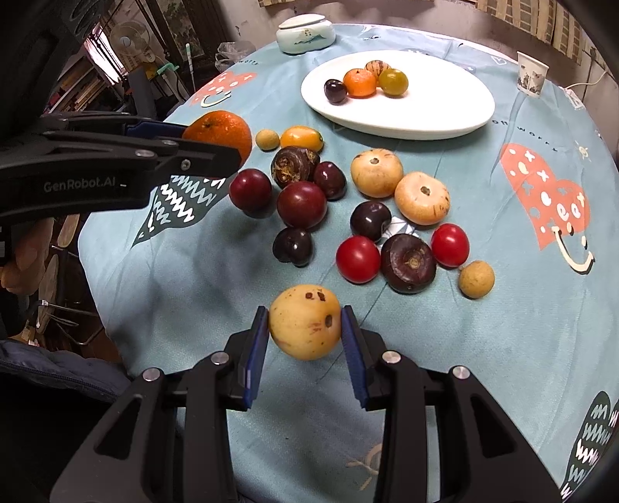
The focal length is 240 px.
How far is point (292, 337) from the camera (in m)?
0.103
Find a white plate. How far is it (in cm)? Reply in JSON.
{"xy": [445, 102], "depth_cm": 22.7}
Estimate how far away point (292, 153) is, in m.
0.200
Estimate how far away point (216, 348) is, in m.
0.171
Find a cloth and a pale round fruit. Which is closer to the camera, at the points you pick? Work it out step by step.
Cloth: pixel (179, 273), depth ≈ 20.9 cm
Pale round fruit: pixel (304, 317), depth ≈ 10.4 cm
Comparison: 10.4 < 20.9
Closer: pale round fruit
